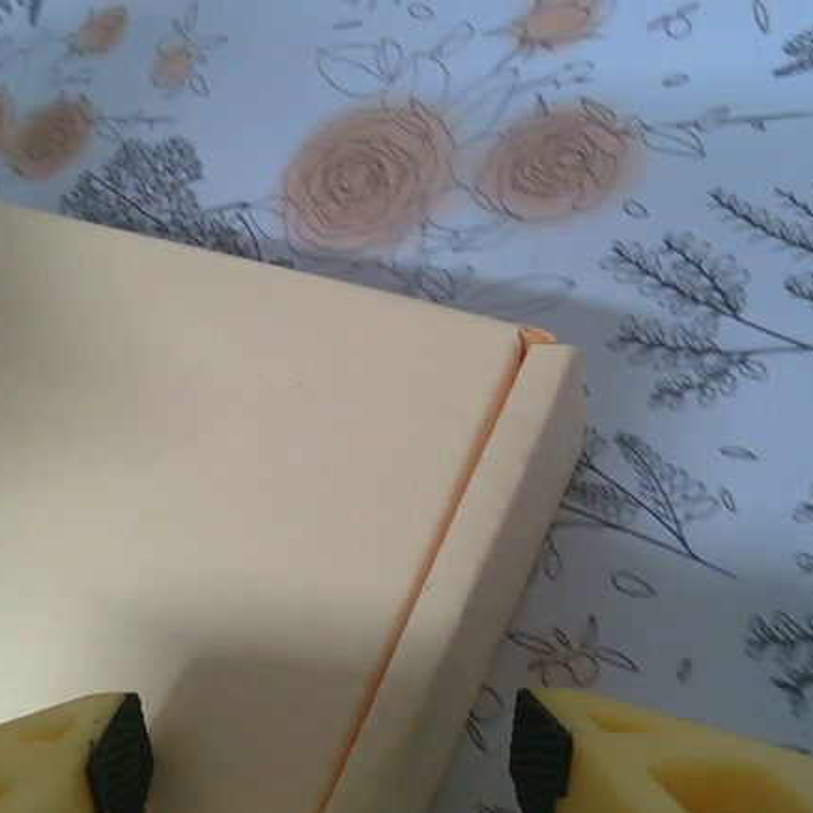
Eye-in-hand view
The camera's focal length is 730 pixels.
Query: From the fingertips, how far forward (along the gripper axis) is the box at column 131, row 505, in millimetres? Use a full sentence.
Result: Looking down the gripper's axis, the fingertips are behind the box at column 131, row 505 by 25 mm.
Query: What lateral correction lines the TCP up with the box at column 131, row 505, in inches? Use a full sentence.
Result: For the fingers to line up with the box at column 131, row 505, the hand should shift 1.2 in left.
